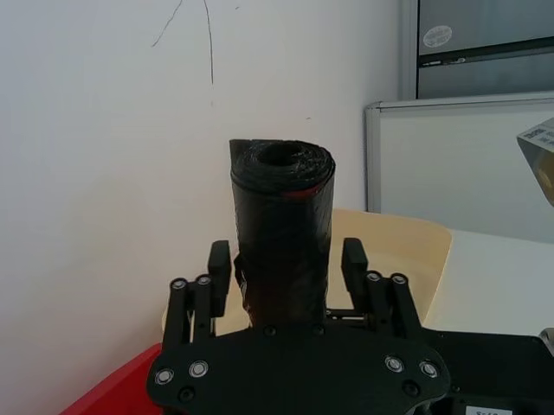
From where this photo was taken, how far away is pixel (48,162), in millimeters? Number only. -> 266
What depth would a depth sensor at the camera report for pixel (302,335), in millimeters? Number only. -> 129
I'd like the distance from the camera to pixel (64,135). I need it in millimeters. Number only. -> 272
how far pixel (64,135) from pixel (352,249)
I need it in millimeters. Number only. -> 244
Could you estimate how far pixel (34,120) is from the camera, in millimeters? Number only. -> 252
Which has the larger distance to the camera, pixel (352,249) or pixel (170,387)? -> pixel (352,249)
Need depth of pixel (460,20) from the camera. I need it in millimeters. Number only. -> 897
